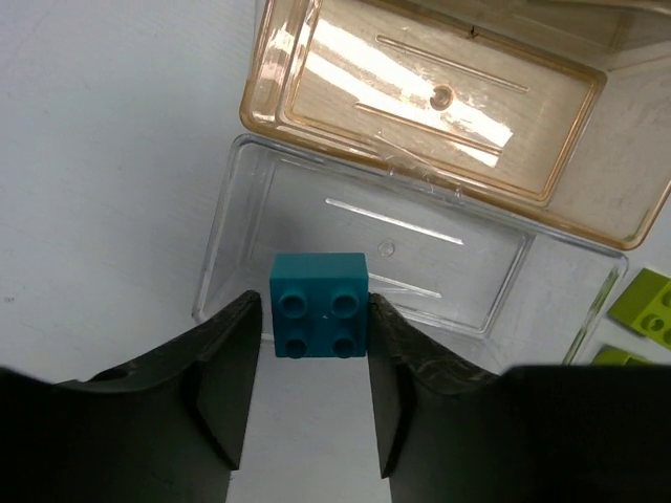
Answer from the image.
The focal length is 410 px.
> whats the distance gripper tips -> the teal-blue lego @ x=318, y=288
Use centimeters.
1.5 centimeters
